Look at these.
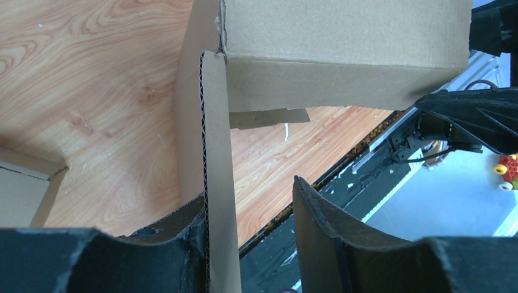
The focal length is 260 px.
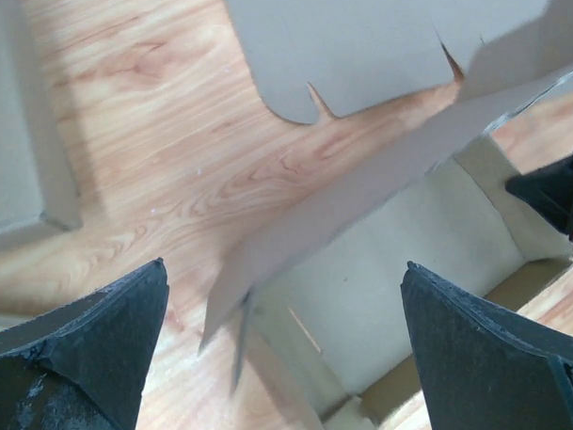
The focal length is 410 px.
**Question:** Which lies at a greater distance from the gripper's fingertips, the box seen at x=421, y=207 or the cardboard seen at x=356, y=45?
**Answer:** The cardboard.

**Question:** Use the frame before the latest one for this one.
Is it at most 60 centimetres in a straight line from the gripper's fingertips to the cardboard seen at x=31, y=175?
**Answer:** Yes.

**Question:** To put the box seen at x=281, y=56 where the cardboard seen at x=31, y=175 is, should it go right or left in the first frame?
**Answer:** Left.

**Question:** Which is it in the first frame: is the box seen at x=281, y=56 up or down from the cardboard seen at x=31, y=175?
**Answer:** Up.

